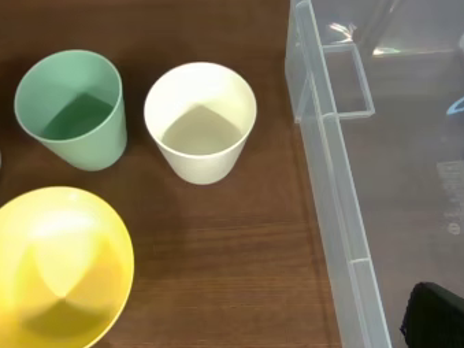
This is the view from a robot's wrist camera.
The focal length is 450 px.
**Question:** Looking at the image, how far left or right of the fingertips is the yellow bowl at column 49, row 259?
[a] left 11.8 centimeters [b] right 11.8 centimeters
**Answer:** a

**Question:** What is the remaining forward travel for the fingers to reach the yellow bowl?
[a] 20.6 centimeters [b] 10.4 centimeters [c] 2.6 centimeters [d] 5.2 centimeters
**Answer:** a

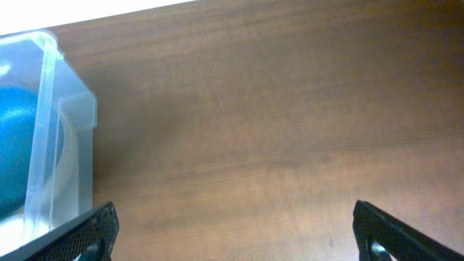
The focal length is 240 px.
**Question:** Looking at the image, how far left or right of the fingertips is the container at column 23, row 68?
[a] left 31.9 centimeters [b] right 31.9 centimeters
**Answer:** a

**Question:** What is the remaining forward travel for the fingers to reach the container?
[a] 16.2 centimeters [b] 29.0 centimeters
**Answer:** b

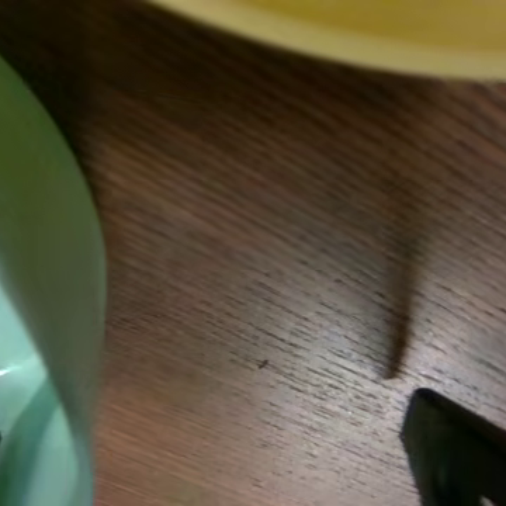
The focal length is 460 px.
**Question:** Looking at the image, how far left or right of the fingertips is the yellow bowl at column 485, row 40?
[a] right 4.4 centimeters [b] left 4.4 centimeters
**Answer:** a

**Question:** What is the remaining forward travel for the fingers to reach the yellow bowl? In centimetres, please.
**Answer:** 0.6 centimeters

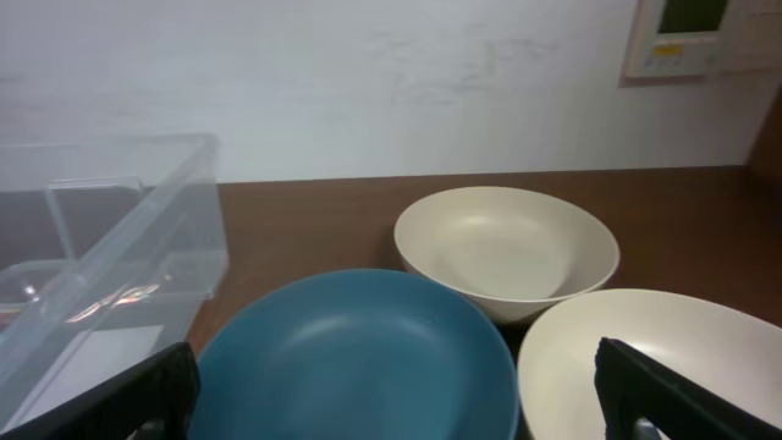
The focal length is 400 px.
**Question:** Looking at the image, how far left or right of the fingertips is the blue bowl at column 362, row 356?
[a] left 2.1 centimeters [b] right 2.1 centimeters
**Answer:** a

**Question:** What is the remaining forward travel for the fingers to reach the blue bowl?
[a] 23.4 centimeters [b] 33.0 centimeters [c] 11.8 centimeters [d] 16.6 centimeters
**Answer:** d

